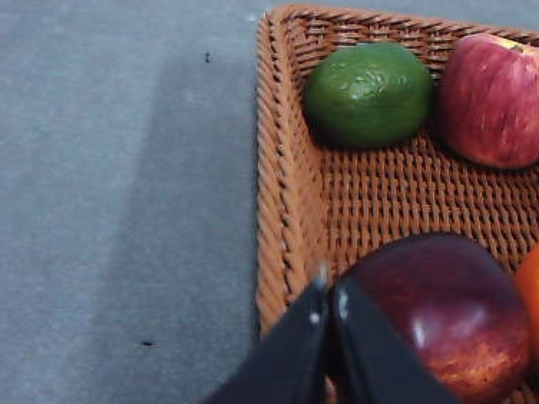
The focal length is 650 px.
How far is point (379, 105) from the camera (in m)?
0.339
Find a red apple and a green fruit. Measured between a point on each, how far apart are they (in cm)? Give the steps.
Red apple: at (505, 88), depth: about 33.5 cm
Green fruit: at (367, 90), depth: about 33.7 cm
Offset in the image plane: about 7.1 cm
Depth offset = 33.7 - 33.5 = 0.2 cm
Distance = sqrt(offset in the image plane^2 + depth offset^2) = sqrt(7.1^2 + 0.2^2) = 7.1 cm
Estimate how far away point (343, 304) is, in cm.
11.4
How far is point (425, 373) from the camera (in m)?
0.091
